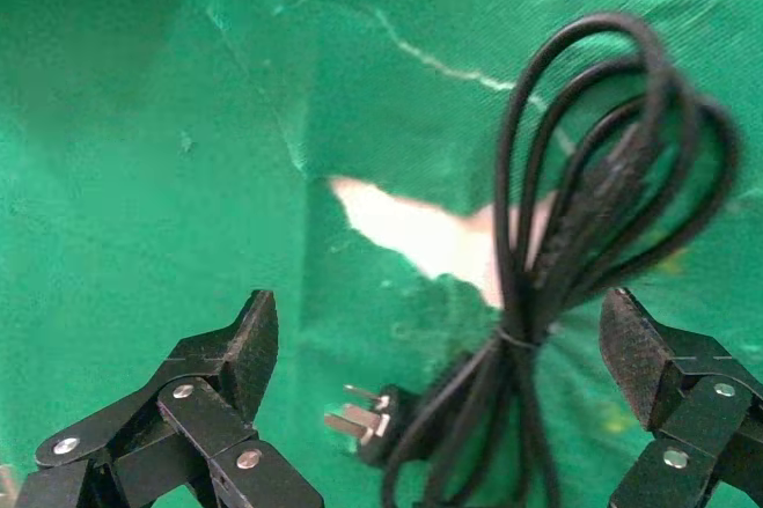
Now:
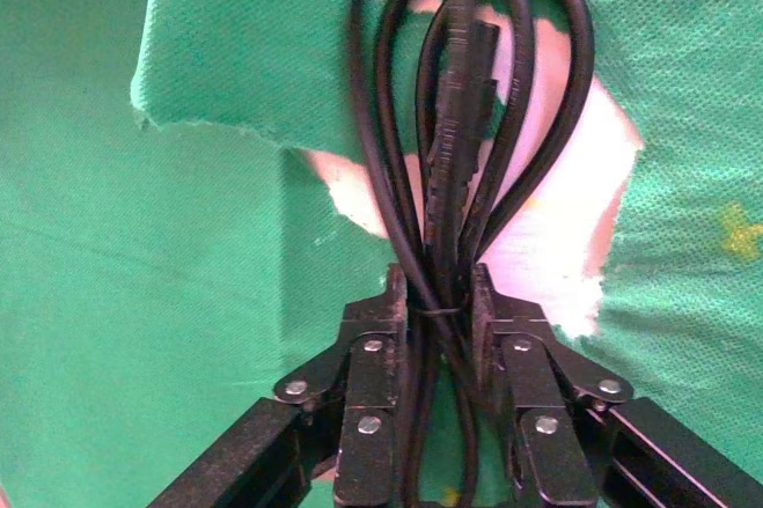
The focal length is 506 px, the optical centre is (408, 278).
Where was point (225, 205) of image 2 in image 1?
[254, 217]
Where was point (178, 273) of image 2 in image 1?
[208, 274]
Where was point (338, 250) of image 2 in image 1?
[350, 257]
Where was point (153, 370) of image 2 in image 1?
hidden
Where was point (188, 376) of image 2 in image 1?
hidden
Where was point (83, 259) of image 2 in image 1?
[122, 260]
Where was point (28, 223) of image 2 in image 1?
[74, 227]
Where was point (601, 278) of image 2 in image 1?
hidden
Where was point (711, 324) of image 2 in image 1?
hidden
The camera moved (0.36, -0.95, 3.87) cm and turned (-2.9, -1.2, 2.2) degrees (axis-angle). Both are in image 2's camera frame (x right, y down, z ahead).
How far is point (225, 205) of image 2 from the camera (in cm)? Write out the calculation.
Match in image 1: (254, 217)
Lens distortion: small
Corrected for the turn = (254, 217) rotated by (2.9, 1.2, -2.2) degrees = (262, 197)
Disparity in x = 262 - 225 = 37 px
Pixels from centre = 262 - 408 = -146 px
Depth = (focal length · move right - pixels from centre · move ahead) / disparity = (506 · 0.36 - (-146) · 3.87) / 37 = (182.16 - (-565.02)) / 37 = 747.18 / 37 = 20.2 cm
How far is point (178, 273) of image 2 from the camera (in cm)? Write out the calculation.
Match in image 1: (208, 274)
Lens distortion: small
Corrected for the turn = (208, 274) rotated by (2.9, 1.2, -2.2) degrees = (219, 256)
Disparity in x = 219 - 178 = 41 px
Pixels from centre = 219 - 408 = -189 px
Depth = (focal length · move right - pixels from centre · move ahead) / disparity = (506 · 0.36 - (-189) · 3.87) / 41 = (182.16 - (-731.43)) / 41 = 913.59 / 41 = 22.3 cm
